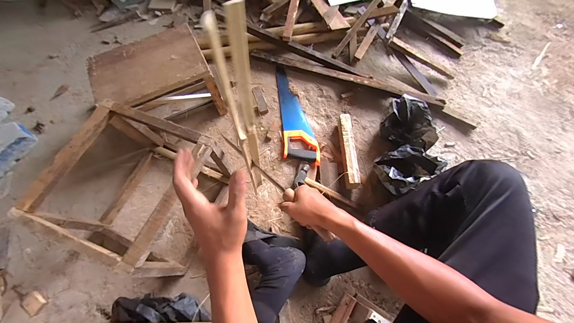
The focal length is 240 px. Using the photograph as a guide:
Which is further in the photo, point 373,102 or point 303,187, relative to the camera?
point 373,102

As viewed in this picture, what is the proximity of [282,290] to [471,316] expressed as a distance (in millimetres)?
392

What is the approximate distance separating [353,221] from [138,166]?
2.311 feet

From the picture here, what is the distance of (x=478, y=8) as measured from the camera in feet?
3.44

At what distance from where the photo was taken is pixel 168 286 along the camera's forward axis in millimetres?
683

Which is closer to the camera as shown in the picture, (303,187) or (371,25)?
(303,187)

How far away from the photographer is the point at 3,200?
0.79 meters

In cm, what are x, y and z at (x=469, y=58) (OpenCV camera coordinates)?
(76.1, -42.9, 100.6)

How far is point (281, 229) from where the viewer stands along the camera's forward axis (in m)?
0.75

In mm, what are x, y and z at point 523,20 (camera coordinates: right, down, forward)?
(1043, -623, 1064)

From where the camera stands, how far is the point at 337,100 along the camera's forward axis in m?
0.92

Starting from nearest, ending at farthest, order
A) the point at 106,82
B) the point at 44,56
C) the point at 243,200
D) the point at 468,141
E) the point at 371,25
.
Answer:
the point at 243,200 < the point at 106,82 < the point at 468,141 < the point at 371,25 < the point at 44,56

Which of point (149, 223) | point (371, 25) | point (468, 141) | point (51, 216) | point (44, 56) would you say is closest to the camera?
point (149, 223)

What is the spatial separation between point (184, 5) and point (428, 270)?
53.16 inches

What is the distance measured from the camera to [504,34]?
103.4 cm

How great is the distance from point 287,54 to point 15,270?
112.5 centimetres

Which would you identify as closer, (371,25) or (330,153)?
(330,153)

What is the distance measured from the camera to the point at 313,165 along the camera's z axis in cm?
80.9

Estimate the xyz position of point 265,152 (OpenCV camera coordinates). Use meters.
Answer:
(-0.073, -0.030, 0.825)

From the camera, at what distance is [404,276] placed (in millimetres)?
363

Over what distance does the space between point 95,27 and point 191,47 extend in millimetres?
764

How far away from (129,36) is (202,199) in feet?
3.75

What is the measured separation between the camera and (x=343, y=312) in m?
0.58
